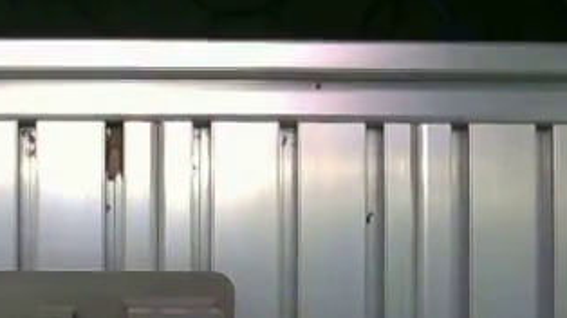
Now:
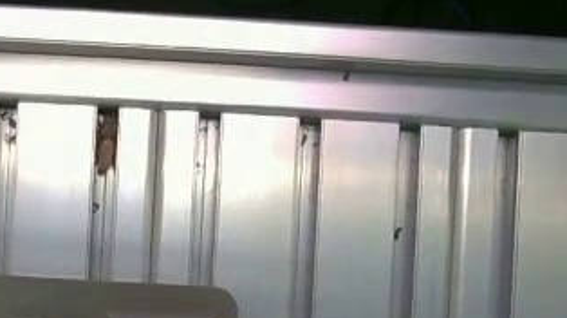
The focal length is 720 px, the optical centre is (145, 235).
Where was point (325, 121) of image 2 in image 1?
[301, 125]
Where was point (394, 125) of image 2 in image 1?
[360, 125]
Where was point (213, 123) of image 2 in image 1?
[205, 131]
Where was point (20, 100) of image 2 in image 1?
[38, 119]
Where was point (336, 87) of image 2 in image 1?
[309, 95]
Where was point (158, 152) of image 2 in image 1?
[158, 158]
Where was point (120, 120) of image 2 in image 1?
[125, 132]
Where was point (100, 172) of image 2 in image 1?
[110, 178]
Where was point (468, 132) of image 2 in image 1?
[425, 128]
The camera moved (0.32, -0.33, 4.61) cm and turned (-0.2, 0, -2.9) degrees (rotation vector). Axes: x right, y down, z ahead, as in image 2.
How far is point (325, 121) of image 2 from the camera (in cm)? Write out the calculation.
Same point in image 1: (301, 125)
Lens distortion: small
Corrected for the turn = (301, 125) rotated by (0.2, 0, 2.9) degrees = (307, 130)
Disparity in x = 307 - 325 = -18 px
Pixels from centre = 307 - 145 = 162 px
Depth = (focal length * move right - pixels from centre * move ahead) / disparity = (720 * 0.32 - 162 * 4.61) / (-18) = (230.4 - 746.82) / (-18) = -516.42 / (-18) = 28.7 cm
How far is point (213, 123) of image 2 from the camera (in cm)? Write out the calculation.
Same point in image 1: (205, 131)
Lens distortion: small
Corrected for the turn = (205, 131) rotated by (0.2, 0, 2.9) degrees = (210, 132)
Disparity in y = 132 - 123 = 9 px, too small to triangulate
Depth ≈ 28.9 cm
